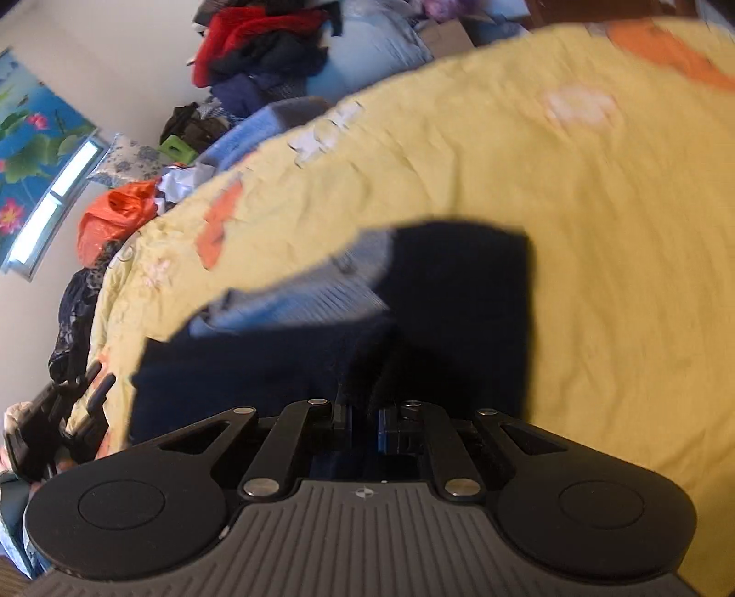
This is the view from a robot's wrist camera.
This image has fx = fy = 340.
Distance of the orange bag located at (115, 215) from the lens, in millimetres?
about 739 millimetres
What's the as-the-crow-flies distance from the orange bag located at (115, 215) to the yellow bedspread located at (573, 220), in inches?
about 39.7 inches
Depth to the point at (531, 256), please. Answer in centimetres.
about 17.1 centimetres
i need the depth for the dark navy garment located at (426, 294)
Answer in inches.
about 7.5 inches
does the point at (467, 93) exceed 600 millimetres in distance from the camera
no
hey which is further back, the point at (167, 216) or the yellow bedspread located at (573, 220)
the point at (167, 216)
